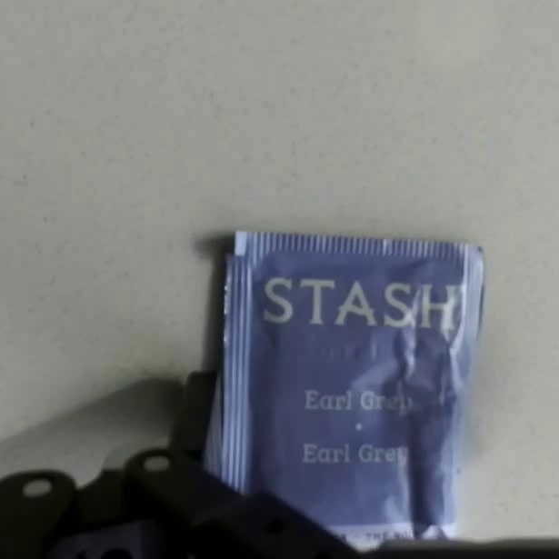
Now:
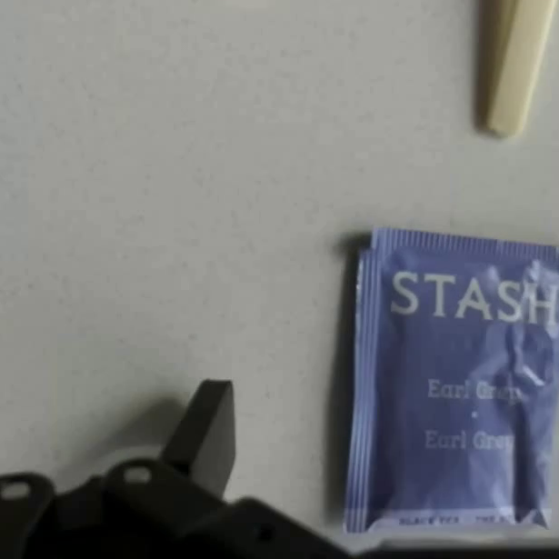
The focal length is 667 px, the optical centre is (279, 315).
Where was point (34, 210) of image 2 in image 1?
[529, 221]
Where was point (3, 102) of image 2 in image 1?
[537, 128]
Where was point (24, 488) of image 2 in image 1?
on the gripper
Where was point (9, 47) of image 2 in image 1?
[556, 86]
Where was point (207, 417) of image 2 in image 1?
on the gripper
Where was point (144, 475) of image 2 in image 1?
on the gripper
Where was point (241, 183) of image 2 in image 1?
out of view
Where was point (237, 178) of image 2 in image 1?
out of view
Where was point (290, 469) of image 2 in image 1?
out of view
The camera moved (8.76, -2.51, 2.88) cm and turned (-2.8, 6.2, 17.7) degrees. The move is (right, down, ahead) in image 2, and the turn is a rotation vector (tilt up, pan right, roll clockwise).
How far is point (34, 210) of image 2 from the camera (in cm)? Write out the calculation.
Same point in image 1: (529, 221)
Lens distortion: small
Corrected for the turn = (529, 221) rotated by (2.8, -6.2, -17.7) degrees = (409, 132)
Parallax in x = 409 - 34 = 375 px
Pixels from centre = 409 - 279 = 130 px
Depth = (focal length × move right - pixels from centre × move ahead) / parallax = (667 × 8.76 - 130 × 2.88) / 375 = (5842.92 - 374.4) / 375 = 5468.52 / 375 = 14.6 cm
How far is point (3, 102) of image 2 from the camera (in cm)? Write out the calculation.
Same point in image 1: (537, 128)
Lens distortion: small
Corrected for the turn = (537, 128) rotated by (2.8, -6.2, -17.7) degrees = (390, 41)
Parallax in x = 390 - 3 = 387 px
Pixels from centre = 390 - 279 = 111 px
Depth = (focal length × move right - pixels from centre × move ahead) / parallax = (667 × 8.76 - 111 × 2.88) / 387 = (5842.92 - 319.68) / 387 = 5523.24 / 387 = 14.3 cm
